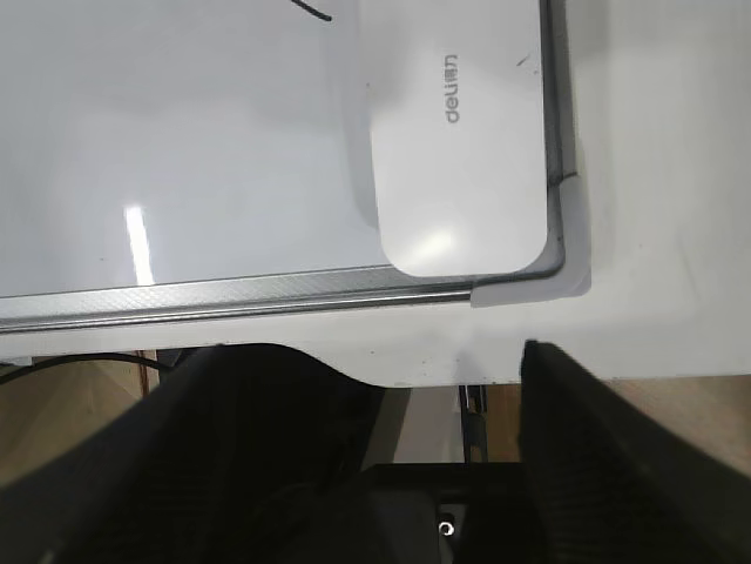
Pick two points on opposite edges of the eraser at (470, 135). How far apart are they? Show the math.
Actual size ≈ 6.1 cm
Edge pixels: (370, 140), (544, 132)
Apparent size = √((544 − 370)² + (140 − 132)²) = 174 px
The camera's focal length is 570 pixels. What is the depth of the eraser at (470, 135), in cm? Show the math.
Distance from the camera = focal length × actual size ÷ apparent size = 570 × 6.1 ÷ 174 = 20.0 cm
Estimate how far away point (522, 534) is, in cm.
26.1
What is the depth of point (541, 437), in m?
0.108
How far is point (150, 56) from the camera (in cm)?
25.7
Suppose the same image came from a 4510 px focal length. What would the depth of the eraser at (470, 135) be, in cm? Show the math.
Distance from the camera = focal length × actual size ÷ apparent size = 4510 × 6.1 ÷ 174 = 158.1 cm
